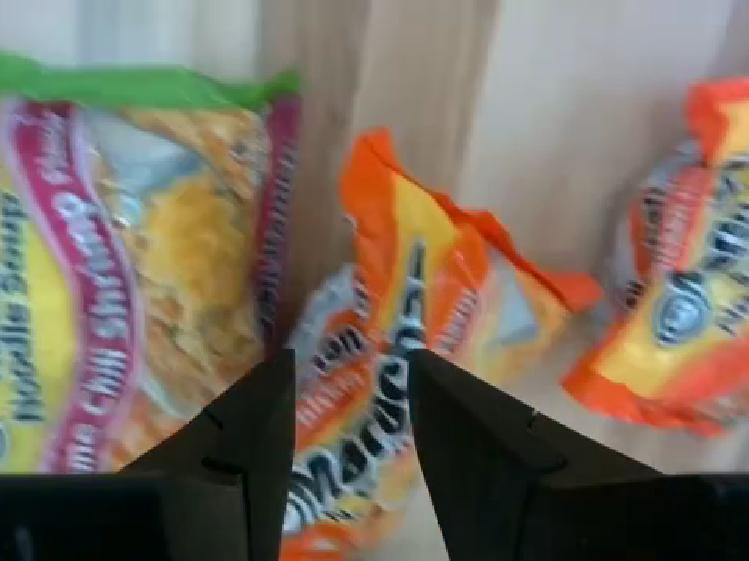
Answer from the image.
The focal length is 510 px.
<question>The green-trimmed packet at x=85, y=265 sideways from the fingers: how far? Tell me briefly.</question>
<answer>My estimate is 69 mm left.</answer>
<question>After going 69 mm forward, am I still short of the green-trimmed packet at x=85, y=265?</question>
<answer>no</answer>
